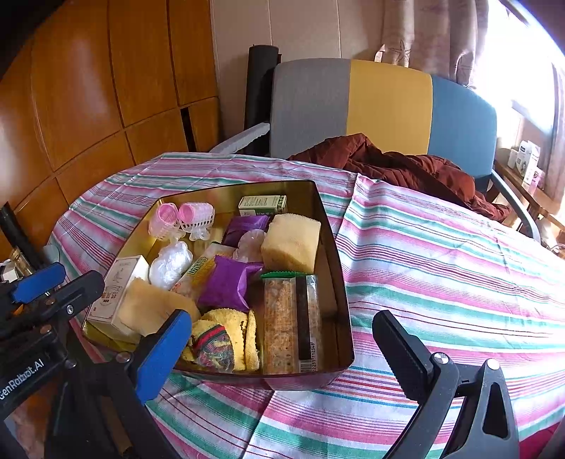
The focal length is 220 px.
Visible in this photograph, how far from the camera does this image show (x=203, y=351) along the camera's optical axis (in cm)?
13.7

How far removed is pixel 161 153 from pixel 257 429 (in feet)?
3.941

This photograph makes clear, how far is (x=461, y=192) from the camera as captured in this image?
0.433 metres

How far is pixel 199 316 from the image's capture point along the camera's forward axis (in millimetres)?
194

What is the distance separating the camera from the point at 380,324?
0.317 ft

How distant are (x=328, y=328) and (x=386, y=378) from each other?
8.0 centimetres

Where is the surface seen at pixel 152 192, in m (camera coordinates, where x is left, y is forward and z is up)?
(0.334, 0.479, 0.142)

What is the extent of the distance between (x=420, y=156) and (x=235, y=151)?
0.657m

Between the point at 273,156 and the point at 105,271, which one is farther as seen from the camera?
the point at 273,156

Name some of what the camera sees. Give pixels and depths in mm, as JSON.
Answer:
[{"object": "striped tablecloth", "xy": [441, 254], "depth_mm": 274}, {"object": "yellow towel", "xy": [226, 335], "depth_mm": 154}, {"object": "gold tin box", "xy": [334, 268], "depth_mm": 217}, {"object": "cracker packet", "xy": [291, 321], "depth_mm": 177}]

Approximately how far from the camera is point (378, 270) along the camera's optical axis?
25.8cm

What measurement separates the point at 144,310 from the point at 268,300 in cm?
12.2

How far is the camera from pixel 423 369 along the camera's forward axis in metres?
0.057

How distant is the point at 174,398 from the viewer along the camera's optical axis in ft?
0.506

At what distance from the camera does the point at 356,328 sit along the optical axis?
0.677 feet

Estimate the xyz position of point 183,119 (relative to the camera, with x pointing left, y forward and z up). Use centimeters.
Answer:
(56.1, 99.2, 73.3)

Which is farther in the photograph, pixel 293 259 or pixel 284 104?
pixel 284 104
